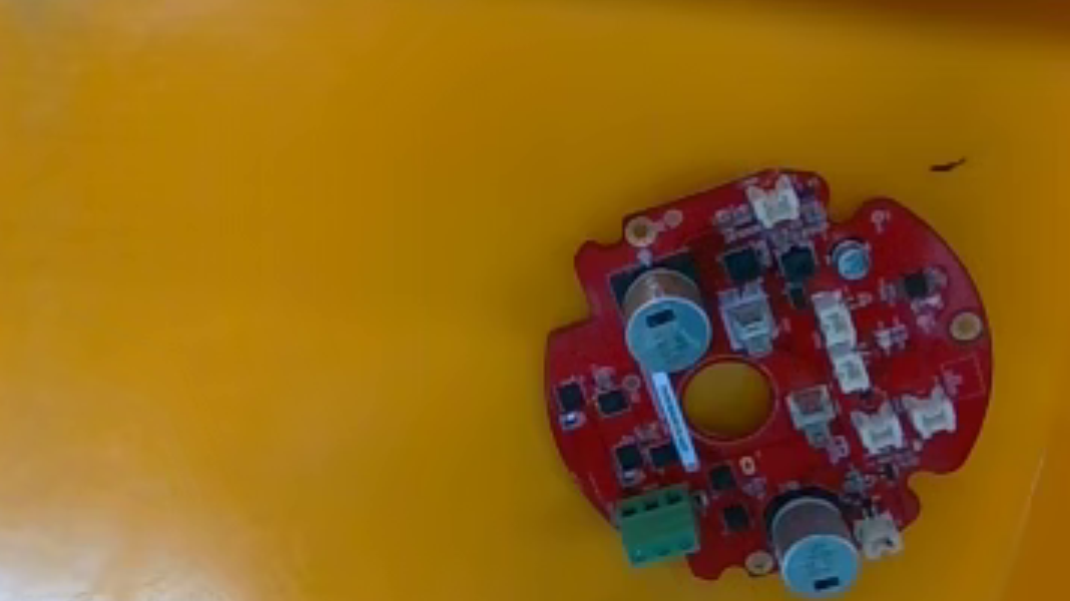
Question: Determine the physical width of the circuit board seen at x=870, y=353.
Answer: 0.092 m

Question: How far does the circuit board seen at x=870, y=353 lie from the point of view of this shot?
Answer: 0.240 m

